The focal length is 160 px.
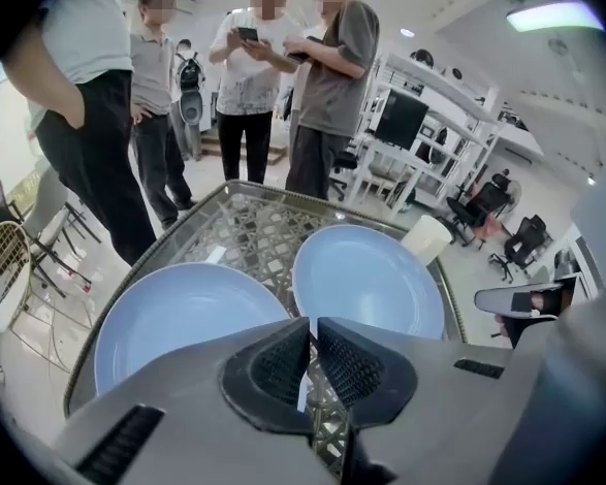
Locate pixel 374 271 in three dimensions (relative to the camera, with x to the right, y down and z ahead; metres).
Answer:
(0.130, 0.054, 0.267)

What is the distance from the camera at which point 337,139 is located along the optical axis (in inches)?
22.10

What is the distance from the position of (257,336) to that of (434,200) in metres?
3.234

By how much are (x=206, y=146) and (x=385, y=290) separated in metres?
3.136

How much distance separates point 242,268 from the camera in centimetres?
24.8

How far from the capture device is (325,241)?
10.68 inches

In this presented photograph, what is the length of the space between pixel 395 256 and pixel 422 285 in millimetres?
75

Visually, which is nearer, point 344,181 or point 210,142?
point 344,181

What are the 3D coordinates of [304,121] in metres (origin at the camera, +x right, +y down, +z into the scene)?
(0.000, -0.480, 0.528)

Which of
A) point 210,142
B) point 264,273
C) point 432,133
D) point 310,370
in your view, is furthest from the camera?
point 210,142

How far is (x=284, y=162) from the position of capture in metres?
2.234

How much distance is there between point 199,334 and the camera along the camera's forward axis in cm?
15.7

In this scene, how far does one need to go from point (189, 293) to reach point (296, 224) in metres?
0.238

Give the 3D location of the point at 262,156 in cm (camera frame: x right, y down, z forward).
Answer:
(-30.4, -64.2, 106.6)

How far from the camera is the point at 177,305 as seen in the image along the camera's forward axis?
0.550 ft

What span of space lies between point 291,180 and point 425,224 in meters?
0.599

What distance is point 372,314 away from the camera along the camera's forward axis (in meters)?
0.215

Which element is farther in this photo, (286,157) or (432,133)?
(286,157)

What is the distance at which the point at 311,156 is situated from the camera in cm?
60.3

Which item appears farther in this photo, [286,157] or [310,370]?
[286,157]

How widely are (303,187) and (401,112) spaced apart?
116.8cm

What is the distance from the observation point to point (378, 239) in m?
0.293

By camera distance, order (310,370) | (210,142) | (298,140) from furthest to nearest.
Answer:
1. (210,142)
2. (298,140)
3. (310,370)
